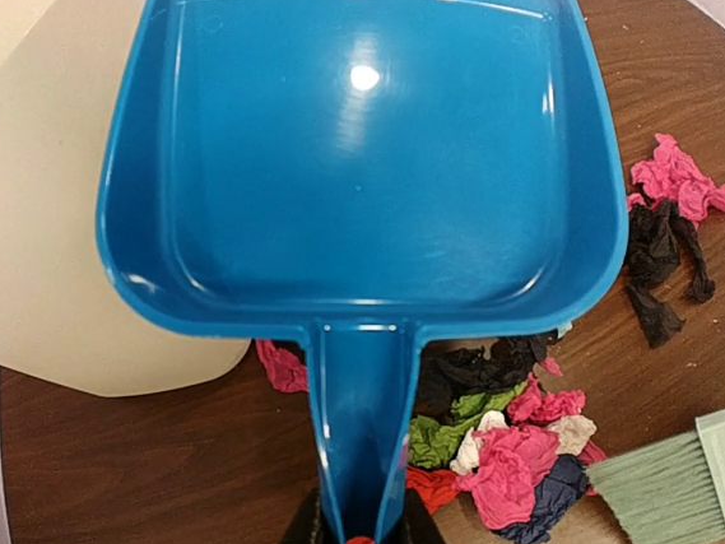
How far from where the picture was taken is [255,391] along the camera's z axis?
1.003 ft

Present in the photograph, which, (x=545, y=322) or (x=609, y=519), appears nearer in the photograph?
(x=545, y=322)

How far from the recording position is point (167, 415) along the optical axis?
12.05 inches

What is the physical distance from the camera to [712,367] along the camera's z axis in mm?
252

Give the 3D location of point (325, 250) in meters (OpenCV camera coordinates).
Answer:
(-0.009, -0.005, 0.103)

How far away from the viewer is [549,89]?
0.107 metres

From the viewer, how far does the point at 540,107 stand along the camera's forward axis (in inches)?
4.21

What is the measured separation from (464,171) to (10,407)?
48.7 centimetres

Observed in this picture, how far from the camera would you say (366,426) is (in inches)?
3.05

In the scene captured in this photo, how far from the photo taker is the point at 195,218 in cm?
10.1

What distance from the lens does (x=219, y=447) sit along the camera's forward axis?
11.39 inches

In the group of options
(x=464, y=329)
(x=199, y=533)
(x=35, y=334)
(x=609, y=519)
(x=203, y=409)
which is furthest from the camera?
(x=203, y=409)

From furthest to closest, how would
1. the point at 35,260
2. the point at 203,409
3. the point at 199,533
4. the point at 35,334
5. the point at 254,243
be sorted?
the point at 203,409
the point at 199,533
the point at 35,334
the point at 35,260
the point at 254,243

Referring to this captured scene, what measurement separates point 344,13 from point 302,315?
0.276 ft

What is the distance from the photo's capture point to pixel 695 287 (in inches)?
11.00

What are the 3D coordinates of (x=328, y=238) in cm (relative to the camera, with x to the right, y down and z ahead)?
(-0.8, -0.8, 10.3)

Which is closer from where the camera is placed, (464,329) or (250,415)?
(464,329)

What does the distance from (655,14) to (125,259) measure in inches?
28.56

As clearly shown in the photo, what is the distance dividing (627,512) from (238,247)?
247 mm

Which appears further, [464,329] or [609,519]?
[609,519]

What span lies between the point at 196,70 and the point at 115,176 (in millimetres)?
41

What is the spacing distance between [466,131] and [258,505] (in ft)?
0.906

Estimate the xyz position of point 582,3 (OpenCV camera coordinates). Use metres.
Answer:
(0.318, -0.390, 0.482)
